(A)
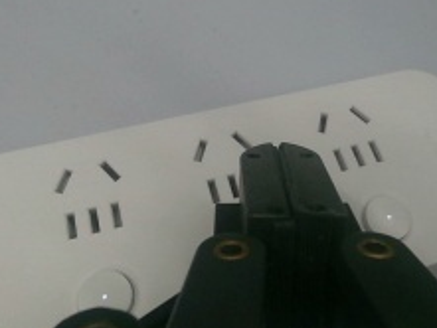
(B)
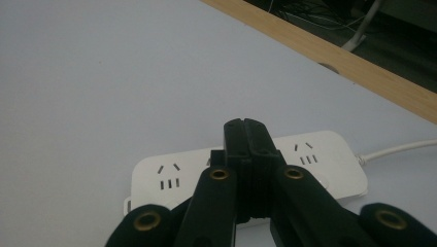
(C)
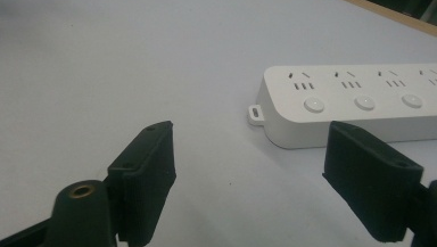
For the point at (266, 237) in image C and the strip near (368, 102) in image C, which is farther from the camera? The strip near (368, 102) in image C, it's more distant.
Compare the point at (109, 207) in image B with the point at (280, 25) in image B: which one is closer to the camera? Closer: the point at (109, 207) in image B
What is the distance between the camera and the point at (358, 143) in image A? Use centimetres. It's about 13.9 centimetres away.
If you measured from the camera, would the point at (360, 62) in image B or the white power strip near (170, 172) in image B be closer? The white power strip near (170, 172) in image B, I think.
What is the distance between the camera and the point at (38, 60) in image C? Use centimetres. 24.7 centimetres from the camera.
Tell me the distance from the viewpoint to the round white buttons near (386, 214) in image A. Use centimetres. Approximately 12.8 centimetres.
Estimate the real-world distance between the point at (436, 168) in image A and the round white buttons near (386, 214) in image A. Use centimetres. Around 2.6 centimetres, point to point.
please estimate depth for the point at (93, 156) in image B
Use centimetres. 22.5 centimetres or so.
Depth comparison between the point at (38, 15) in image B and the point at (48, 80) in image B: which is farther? The point at (38, 15) in image B is farther.
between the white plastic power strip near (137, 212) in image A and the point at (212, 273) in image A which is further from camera The white plastic power strip near (137, 212) in image A is further.
